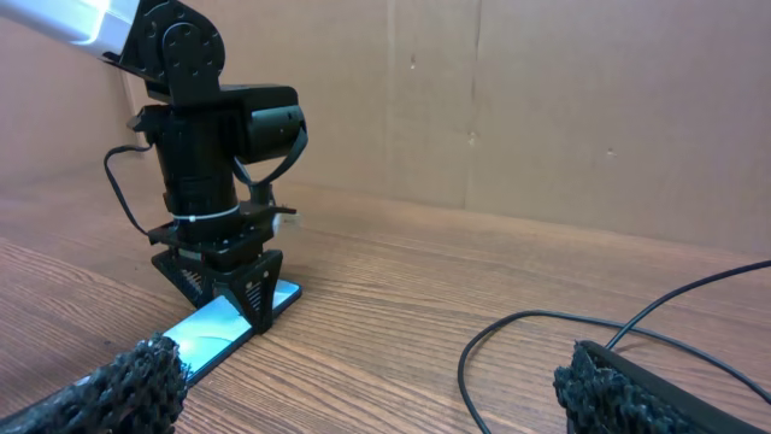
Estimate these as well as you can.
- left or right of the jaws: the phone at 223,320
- Left
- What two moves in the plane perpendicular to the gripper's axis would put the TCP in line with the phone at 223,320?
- Left: 15.8 cm, down: 18.3 cm
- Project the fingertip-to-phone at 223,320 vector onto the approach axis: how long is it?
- 23.4 cm
